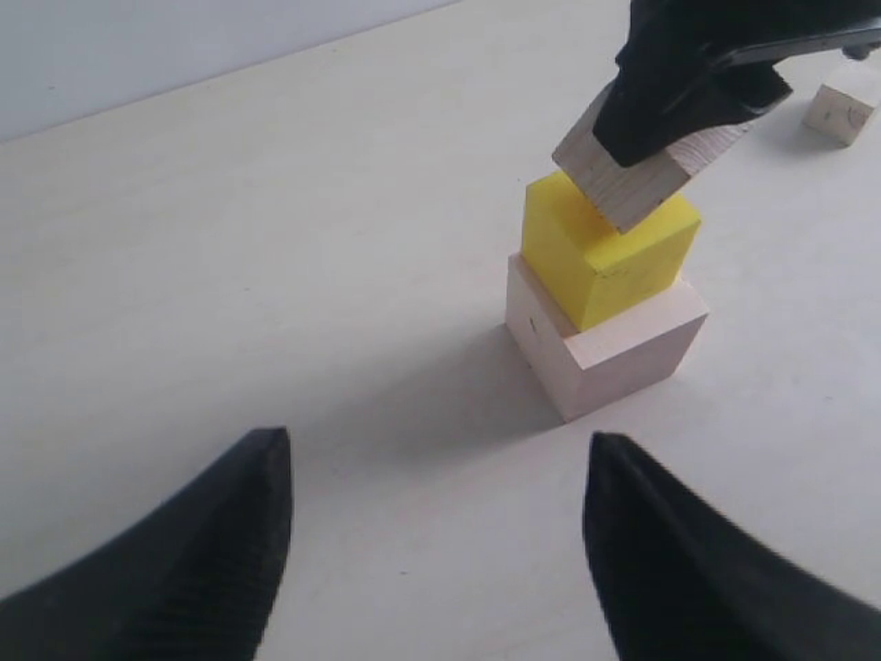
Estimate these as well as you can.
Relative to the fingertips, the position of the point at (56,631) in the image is lower.
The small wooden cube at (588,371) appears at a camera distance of 35.5 cm.
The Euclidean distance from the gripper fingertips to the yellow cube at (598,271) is 20.8 cm.
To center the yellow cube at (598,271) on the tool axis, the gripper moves 7.2 cm right and 2.5 cm down.
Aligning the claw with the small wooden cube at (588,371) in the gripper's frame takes 7.7 cm right and 8.7 cm down.
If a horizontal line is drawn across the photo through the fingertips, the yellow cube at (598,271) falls above it.
